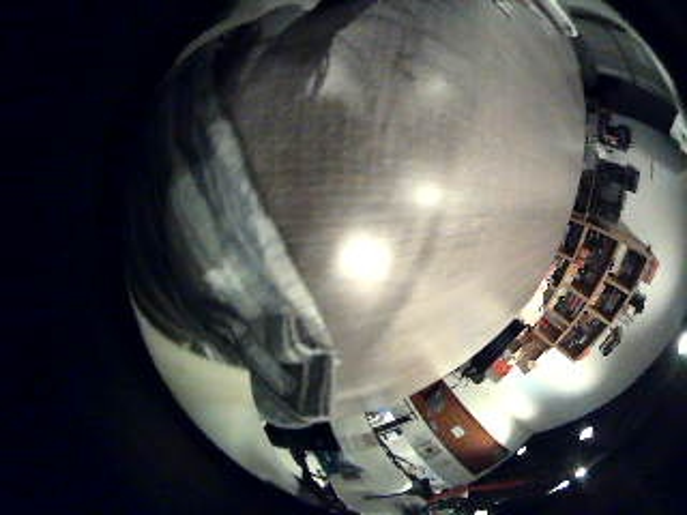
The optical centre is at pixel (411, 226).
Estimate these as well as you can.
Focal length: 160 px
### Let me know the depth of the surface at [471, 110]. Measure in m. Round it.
around 0.07 m

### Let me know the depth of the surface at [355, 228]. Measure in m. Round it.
around 0.06 m

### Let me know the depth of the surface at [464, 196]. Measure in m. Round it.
around 0.08 m

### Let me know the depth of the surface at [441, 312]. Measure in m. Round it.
around 0.12 m

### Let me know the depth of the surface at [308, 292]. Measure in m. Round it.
around 0.06 m

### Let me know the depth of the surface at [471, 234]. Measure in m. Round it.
around 0.10 m

